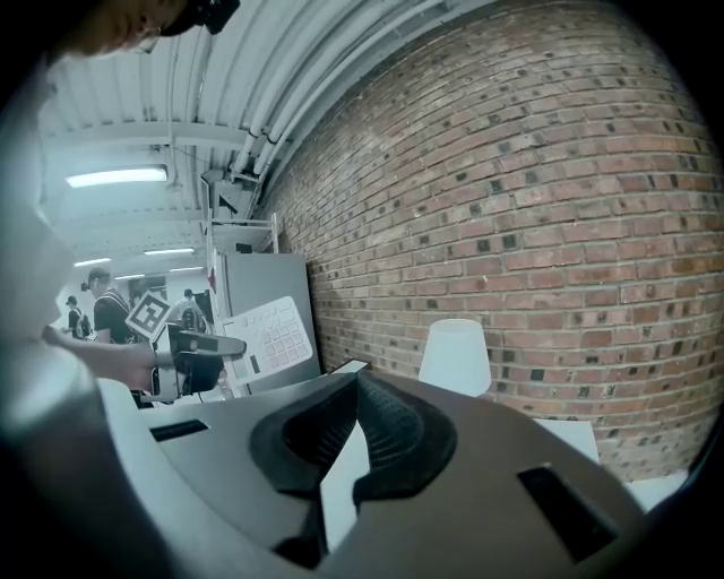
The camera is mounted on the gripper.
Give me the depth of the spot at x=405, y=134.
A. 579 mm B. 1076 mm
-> A
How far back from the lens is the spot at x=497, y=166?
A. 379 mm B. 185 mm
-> A
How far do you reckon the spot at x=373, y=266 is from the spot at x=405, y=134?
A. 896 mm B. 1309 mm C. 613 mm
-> C
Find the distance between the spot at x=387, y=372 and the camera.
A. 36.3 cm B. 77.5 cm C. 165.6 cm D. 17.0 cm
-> B
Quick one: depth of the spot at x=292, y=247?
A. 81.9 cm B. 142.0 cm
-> B
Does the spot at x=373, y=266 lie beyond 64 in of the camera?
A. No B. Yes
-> A
